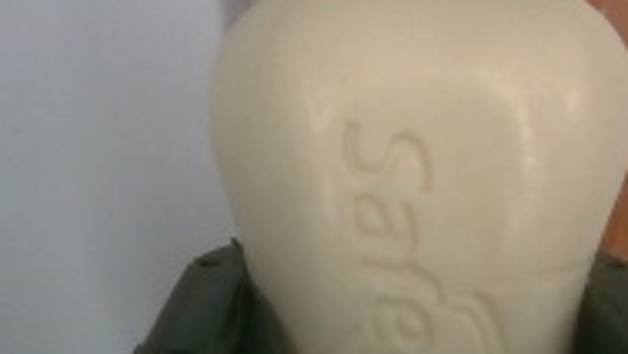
### Pixel (x=91, y=65) or the cream soap bar at (x=432, y=302), which one's closer?
(A) pixel (x=91, y=65)
(B) the cream soap bar at (x=432, y=302)
B

### which of pixel (x=5, y=91) and pixel (x=429, y=5) does the camera see from farther away
(A) pixel (x=5, y=91)
(B) pixel (x=429, y=5)
A

### How far is pixel (x=5, y=91) away from the cream soap bar at (x=432, y=302)?
(A) 25 centimeters
(B) 13 centimeters
(C) 48 centimeters
(D) 7 centimeters
B

### how far pixel (x=582, y=98) from pixel (x=429, y=5)
(A) 2 centimeters
(B) 8 centimeters
(C) 17 centimeters
(D) 4 centimeters
A

### Please report the distance between the lens and pixel (x=322, y=121).
(A) 14 centimeters
(B) 3 centimeters
(C) 8 centimeters
(D) 4 centimeters
C

